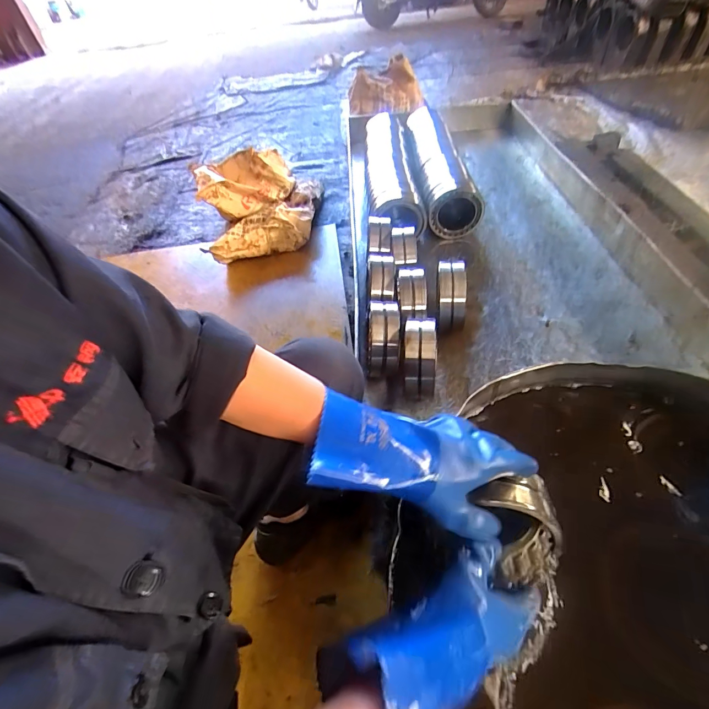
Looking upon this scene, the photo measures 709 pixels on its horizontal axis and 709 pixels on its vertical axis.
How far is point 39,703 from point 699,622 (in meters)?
0.560

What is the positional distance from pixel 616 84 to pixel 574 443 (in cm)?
242.6

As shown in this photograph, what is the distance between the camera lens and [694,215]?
111.8cm

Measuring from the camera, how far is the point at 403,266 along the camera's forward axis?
901 mm

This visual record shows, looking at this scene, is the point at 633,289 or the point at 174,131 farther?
the point at 174,131

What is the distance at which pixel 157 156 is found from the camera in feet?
6.892

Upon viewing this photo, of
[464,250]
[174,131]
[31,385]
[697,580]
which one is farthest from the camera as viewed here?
[174,131]

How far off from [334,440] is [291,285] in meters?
1.002

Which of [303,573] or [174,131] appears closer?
[303,573]

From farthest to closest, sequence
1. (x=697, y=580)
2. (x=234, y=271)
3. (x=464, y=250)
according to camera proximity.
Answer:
(x=234, y=271) → (x=464, y=250) → (x=697, y=580)

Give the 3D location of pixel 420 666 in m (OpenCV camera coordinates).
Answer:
(0.048, 0.224, 0.283)

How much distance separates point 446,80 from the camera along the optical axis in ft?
7.620

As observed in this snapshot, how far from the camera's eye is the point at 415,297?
33.63 inches

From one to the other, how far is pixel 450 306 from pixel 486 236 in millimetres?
451

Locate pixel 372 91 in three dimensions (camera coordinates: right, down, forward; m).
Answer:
(0.093, -1.320, 1.826)

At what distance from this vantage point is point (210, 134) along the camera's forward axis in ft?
7.222

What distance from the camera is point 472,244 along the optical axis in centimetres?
110.9

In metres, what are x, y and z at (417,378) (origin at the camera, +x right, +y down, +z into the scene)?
(0.124, 0.045, 0.739)

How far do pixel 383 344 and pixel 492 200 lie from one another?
86.2 centimetres

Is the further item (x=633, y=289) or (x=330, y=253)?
(x=330, y=253)

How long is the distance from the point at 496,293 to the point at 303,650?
87.3 centimetres

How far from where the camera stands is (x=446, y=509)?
0.373m

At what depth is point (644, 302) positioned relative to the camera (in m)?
0.868
